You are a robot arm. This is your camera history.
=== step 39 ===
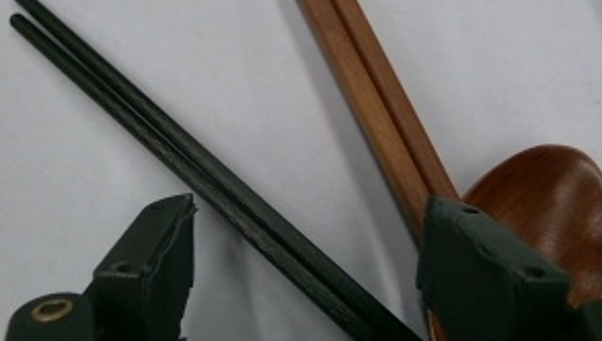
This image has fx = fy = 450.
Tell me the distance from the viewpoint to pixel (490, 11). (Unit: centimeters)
14.8
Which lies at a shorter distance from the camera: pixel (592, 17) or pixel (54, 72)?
pixel (54, 72)
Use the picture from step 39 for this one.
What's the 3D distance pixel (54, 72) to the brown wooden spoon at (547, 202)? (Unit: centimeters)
13.1
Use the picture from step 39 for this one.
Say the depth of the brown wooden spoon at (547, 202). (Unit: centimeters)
11.3
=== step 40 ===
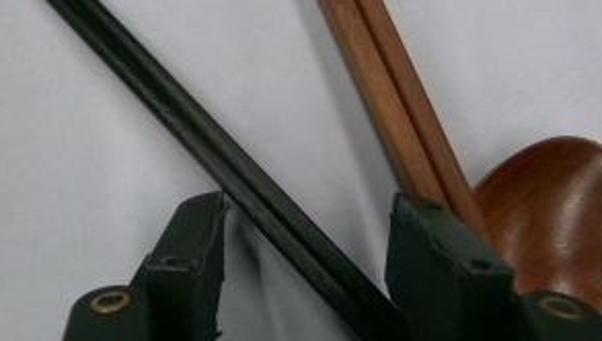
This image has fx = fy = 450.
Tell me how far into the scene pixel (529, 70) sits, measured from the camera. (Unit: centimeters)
13.6
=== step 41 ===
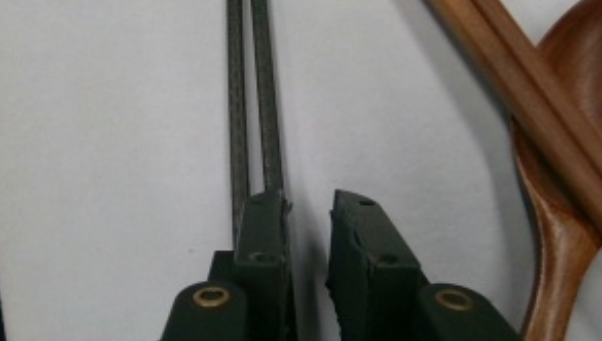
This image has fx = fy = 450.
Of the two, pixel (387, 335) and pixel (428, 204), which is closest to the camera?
pixel (387, 335)
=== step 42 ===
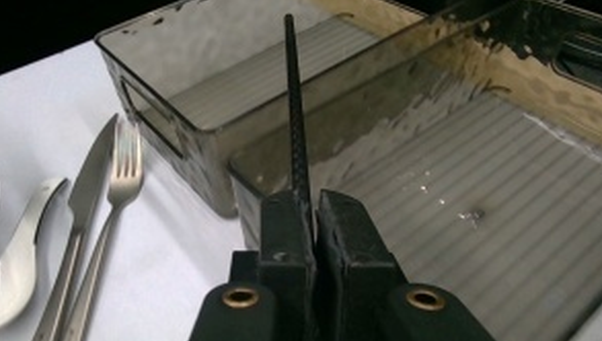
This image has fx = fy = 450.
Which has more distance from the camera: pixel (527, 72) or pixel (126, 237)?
pixel (527, 72)
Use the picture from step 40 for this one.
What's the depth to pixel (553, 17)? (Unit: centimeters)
14.3
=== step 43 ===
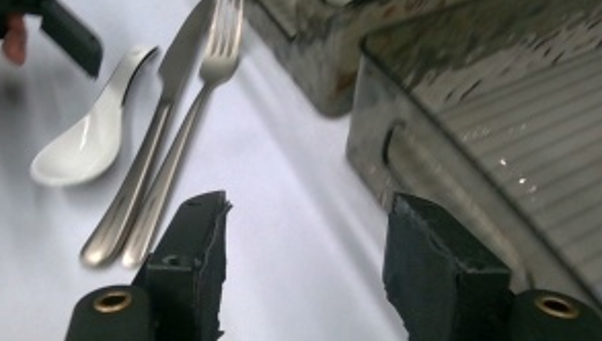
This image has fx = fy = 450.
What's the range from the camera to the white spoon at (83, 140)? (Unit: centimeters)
24.9
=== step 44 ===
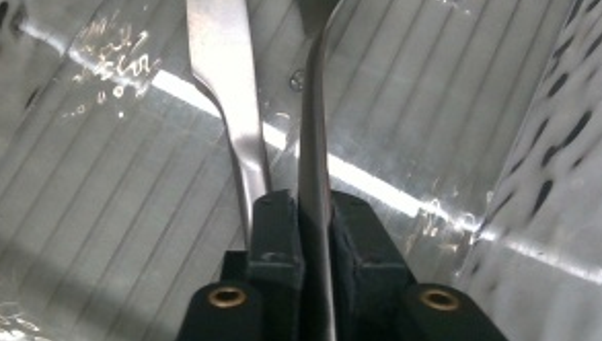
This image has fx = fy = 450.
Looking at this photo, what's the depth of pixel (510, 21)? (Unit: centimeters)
16.7
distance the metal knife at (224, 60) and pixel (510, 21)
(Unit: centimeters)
10.2
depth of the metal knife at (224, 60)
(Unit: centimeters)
14.9
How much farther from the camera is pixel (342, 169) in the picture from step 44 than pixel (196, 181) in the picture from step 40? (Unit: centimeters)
4.1
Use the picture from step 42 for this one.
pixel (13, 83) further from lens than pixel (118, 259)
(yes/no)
yes
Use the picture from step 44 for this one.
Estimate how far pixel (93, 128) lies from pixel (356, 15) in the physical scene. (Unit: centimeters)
9.8
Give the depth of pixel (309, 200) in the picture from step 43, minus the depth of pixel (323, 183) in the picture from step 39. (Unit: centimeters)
11.7
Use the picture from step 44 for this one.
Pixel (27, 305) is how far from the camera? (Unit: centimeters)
12.9
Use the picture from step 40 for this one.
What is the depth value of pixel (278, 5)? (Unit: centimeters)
12.5
